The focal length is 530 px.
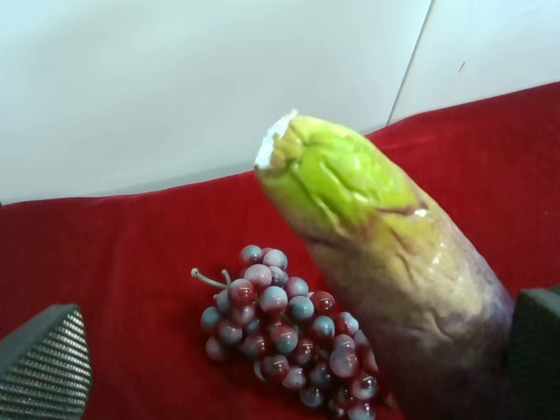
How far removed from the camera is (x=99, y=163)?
485 millimetres

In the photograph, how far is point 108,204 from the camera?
462mm

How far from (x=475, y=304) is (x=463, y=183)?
449mm

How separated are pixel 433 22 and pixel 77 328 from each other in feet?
1.643

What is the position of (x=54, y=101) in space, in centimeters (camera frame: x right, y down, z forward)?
(-17.8, -8.6, 42.1)

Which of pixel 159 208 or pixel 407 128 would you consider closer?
pixel 159 208

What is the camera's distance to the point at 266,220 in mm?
472

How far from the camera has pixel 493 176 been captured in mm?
556

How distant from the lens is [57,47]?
39.0cm

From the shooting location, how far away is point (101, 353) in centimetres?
37.5

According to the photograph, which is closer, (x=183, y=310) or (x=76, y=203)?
(x=183, y=310)

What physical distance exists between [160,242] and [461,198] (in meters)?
0.293

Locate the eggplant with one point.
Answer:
(385, 236)

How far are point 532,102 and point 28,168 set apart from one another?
1.844 ft

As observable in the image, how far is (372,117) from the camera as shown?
59.7cm

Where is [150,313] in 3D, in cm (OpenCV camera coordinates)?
(-9.9, 7.6, 39.9)

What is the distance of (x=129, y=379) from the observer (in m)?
0.366

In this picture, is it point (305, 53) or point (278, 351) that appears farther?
point (305, 53)
